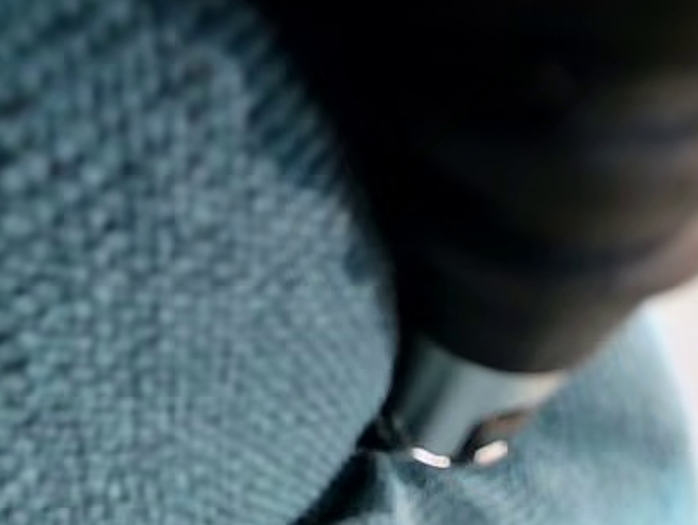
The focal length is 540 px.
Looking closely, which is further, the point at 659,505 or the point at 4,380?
the point at 659,505

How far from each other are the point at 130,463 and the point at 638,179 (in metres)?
0.07

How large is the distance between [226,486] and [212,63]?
0.05 m

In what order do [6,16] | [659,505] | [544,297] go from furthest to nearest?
1. [659,505]
2. [544,297]
3. [6,16]

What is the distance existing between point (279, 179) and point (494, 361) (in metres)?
0.04

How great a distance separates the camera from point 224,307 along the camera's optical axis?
6.7 cm

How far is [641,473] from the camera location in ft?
0.38

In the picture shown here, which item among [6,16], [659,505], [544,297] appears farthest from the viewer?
[659,505]

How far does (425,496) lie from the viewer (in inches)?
3.37

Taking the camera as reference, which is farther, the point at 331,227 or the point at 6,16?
the point at 331,227

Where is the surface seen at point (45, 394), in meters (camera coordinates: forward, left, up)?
(0.057, 0.034, -0.015)

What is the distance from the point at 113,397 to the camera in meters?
0.06

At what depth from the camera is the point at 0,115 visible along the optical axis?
52 mm

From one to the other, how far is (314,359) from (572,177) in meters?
0.04

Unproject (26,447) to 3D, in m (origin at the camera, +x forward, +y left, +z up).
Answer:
(0.058, 0.036, -0.021)

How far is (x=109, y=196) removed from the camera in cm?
5.8

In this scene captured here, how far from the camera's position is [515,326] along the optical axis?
7.6 centimetres

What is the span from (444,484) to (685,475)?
0.227 ft

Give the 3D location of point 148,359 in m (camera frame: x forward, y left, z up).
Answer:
(0.063, 0.024, -0.012)

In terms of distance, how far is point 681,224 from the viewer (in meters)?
0.07

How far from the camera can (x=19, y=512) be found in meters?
0.06

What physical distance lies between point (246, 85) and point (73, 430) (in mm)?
45
